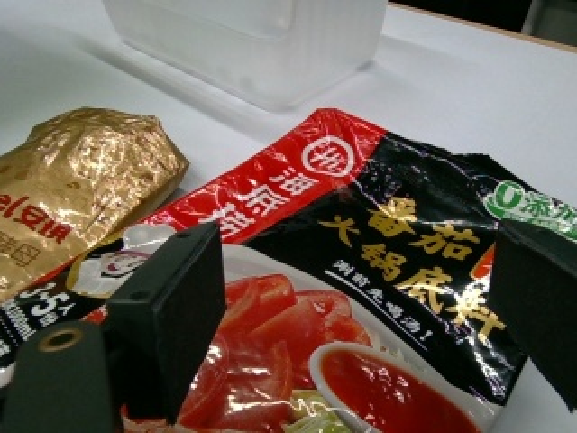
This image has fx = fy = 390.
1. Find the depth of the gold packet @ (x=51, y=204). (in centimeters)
17.4 cm
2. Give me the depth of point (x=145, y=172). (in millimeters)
196 mm
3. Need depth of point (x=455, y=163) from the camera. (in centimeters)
17.4 cm
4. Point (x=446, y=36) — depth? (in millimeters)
370 mm
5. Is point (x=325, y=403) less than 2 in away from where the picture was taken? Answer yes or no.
No
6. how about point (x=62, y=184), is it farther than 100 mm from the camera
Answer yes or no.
Yes
